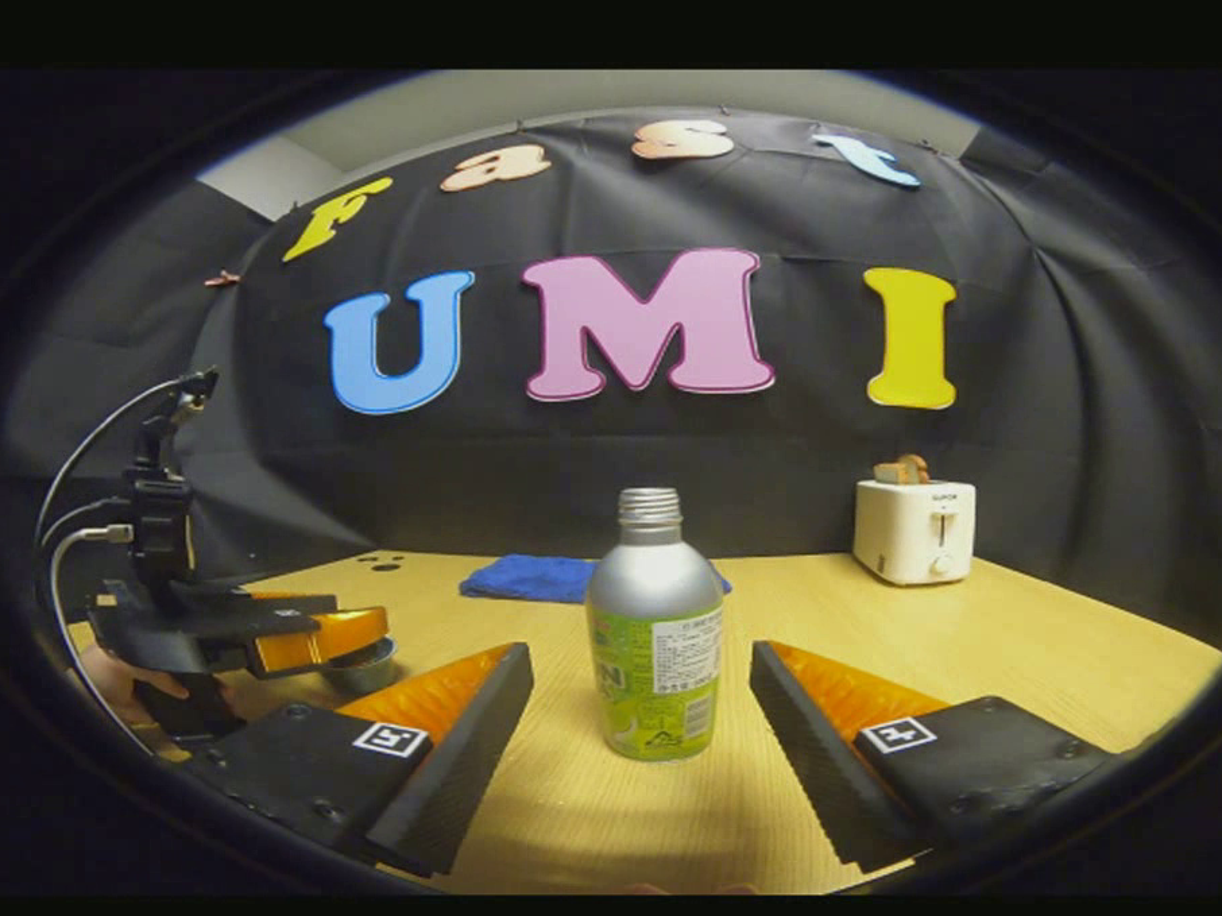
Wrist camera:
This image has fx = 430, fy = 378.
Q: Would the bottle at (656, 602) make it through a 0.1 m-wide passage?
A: yes
